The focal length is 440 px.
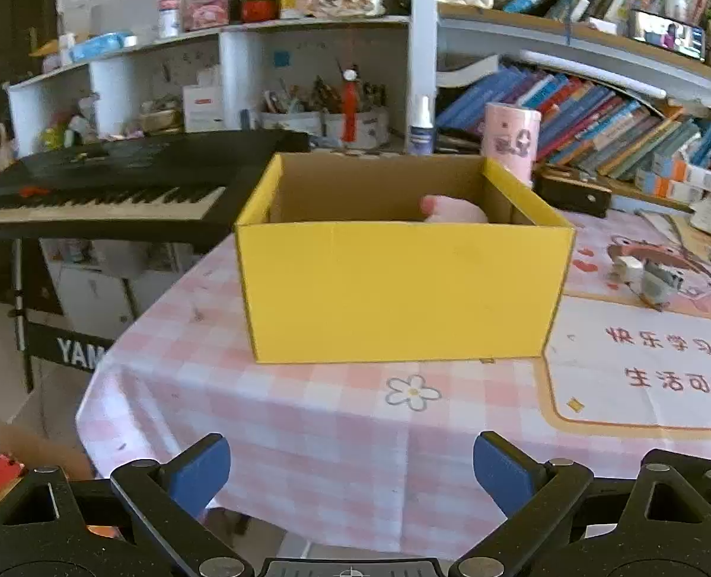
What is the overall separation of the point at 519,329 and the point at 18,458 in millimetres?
1088

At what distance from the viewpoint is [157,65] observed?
107.3 cm

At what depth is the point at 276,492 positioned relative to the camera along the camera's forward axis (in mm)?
368

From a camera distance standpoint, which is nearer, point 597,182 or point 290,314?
point 290,314

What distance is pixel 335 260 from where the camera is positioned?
0.294 meters

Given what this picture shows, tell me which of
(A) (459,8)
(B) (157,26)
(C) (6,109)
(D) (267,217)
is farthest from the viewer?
(C) (6,109)

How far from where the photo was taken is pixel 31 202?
2.439 ft

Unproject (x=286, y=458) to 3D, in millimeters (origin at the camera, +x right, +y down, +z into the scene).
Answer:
(-55, 136, 333)

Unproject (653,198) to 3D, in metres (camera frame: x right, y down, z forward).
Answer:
(0.567, -0.186, 0.699)

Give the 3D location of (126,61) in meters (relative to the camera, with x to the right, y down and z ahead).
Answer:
(-0.612, -0.632, 0.970)

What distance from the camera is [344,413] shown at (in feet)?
0.971

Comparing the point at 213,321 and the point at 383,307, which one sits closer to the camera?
the point at 383,307

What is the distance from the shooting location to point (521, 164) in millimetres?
628

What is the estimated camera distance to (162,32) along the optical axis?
824 millimetres

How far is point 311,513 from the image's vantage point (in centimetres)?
37.2

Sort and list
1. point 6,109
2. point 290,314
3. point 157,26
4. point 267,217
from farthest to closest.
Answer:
point 6,109, point 157,26, point 267,217, point 290,314

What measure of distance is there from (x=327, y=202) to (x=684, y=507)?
457 millimetres

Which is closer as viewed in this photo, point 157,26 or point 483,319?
point 483,319

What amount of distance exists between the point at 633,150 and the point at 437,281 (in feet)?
2.323

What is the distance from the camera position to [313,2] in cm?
66.8

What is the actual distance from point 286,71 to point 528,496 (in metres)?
1.125

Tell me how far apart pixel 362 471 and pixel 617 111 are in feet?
2.637

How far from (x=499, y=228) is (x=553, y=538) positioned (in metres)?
0.243
